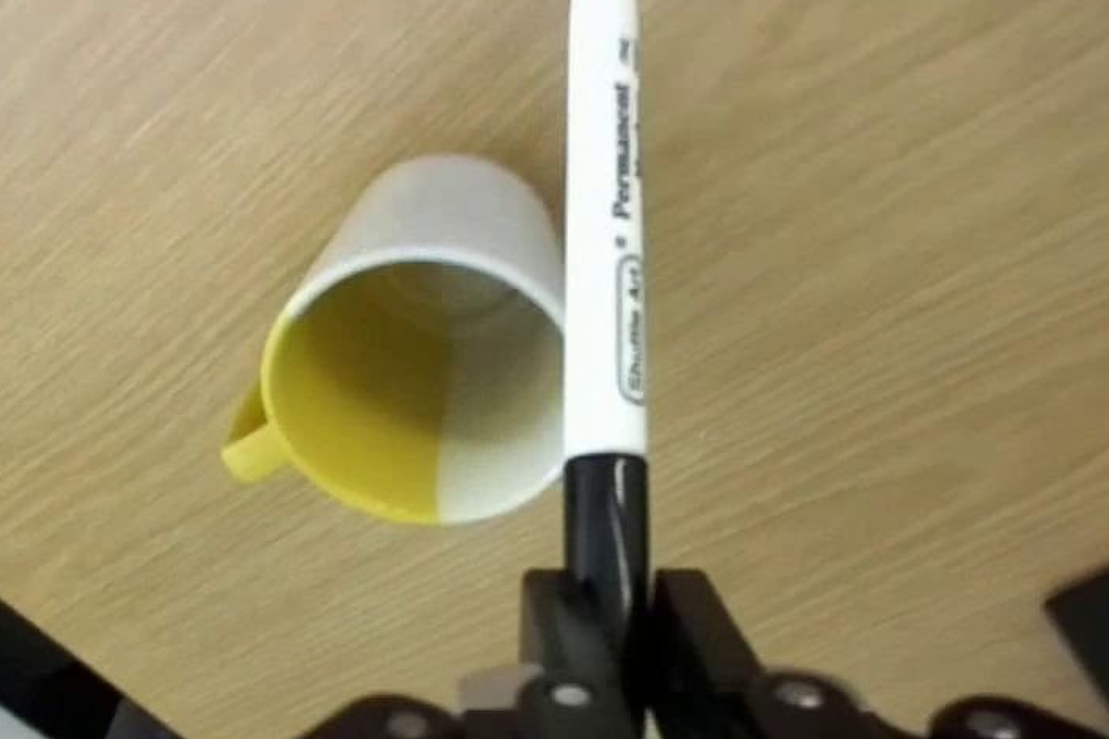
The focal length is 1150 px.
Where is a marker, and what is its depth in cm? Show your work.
Location: (601, 115)
Edges: (566, 297), (644, 296)
Size in the image = sqrt((644 - 566)^2 + (297 - 296)^2) = 78 px
Physical size: about 1.2 cm
Distance from the camera = focal length * physical size / size in the image = 1150 * 1.2 / 78 = 17.7 cm
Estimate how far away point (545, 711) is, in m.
0.12
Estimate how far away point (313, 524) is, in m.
0.52
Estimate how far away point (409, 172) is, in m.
0.38
